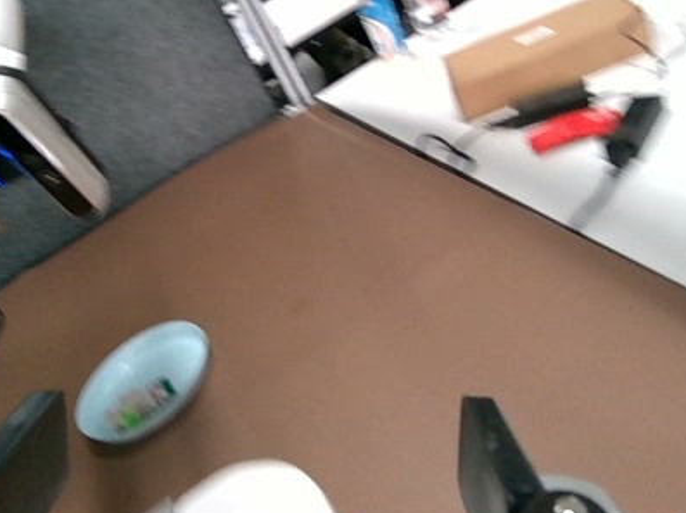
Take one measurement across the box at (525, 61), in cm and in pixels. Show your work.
True size ≈ 29.5 cm
Opposite edges: (454, 90), (644, 15)
Apparent size = √((644 - 454)² + (90 - 15)²) = 204 px
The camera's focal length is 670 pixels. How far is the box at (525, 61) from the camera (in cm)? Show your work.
Depth = focal length × true size / apparent size = 670 × 29.5 / 204 = 96.9 cm
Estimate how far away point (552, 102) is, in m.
0.960
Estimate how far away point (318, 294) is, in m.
0.857
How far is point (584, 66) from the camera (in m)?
1.012
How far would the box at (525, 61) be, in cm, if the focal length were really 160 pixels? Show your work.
Depth = focal length × true size / apparent size = 160 × 29.5 / 204 = 23.1 cm
